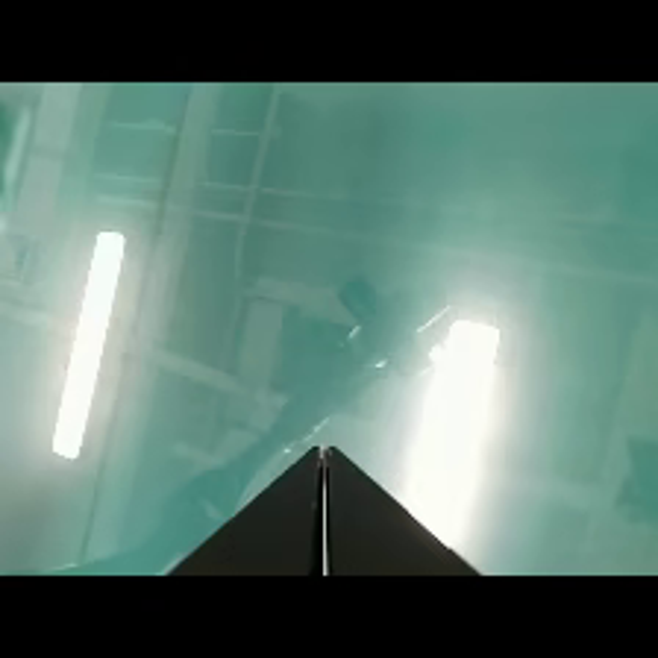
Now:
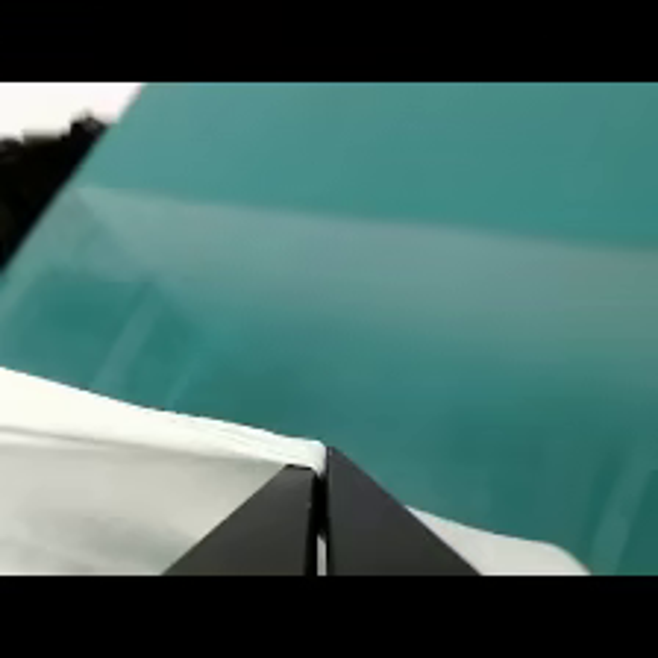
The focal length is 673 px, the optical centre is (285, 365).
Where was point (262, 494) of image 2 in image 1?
on the gripper
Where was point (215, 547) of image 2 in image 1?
on the gripper
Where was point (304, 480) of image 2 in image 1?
on the gripper
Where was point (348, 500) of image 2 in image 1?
on the gripper
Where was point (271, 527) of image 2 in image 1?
on the gripper
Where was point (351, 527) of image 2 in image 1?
on the gripper
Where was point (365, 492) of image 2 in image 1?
on the gripper
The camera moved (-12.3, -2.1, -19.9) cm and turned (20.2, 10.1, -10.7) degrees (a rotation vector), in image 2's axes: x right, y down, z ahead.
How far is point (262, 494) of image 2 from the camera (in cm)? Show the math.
Same point in image 1: it moves with the camera, so can't triangulate
Depth by eye ~ 13.5 cm
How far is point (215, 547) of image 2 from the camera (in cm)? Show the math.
Same point in image 1: it moves with the camera, so can't triangulate
Depth by eye ~ 11.1 cm
